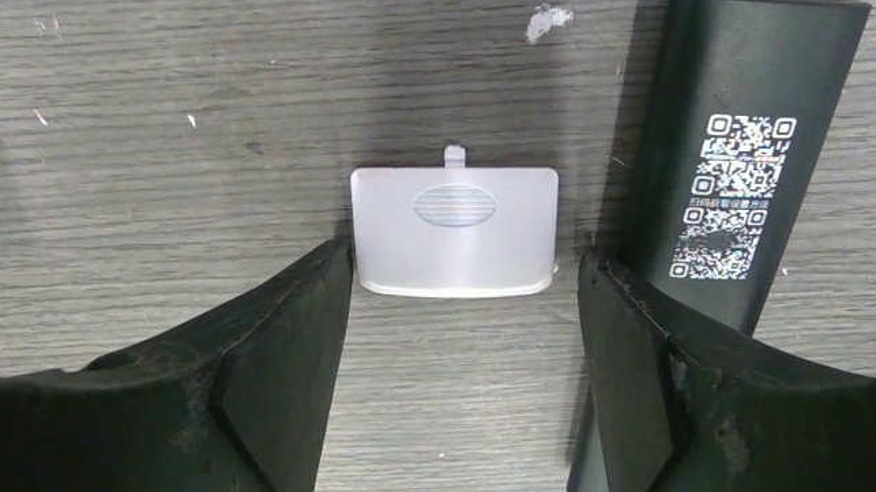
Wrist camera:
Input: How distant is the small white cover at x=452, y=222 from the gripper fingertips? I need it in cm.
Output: Around 1.4 centimetres.
